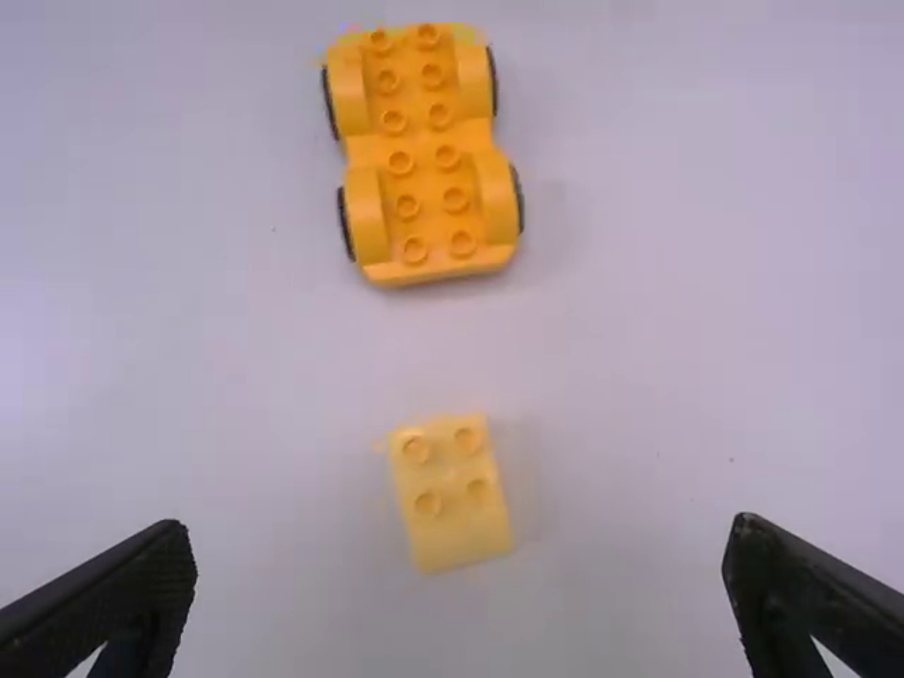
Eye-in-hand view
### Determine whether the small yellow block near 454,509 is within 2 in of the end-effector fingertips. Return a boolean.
false

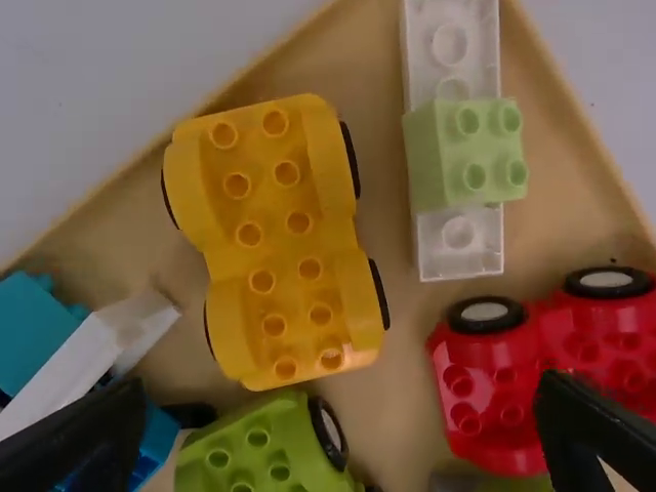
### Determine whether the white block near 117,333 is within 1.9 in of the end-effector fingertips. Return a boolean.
false

